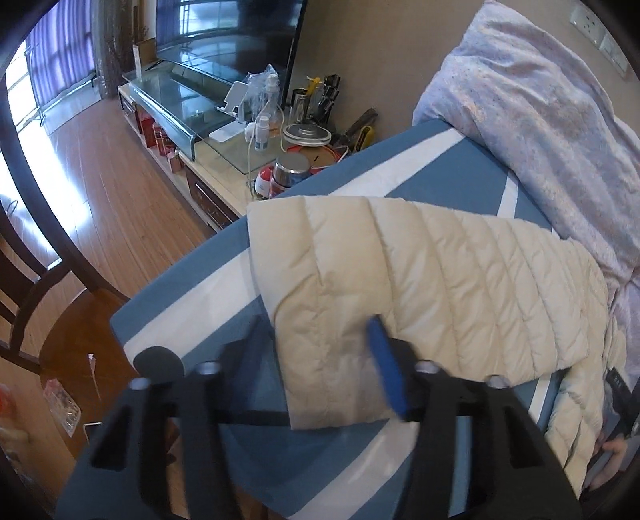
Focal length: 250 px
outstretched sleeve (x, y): 400,288
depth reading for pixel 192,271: 6.6 inches
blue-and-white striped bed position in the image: 452,176
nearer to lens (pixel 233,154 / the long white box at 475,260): not in frame
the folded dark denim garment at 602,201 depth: no folded dark denim garment in this image
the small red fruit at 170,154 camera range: not visible
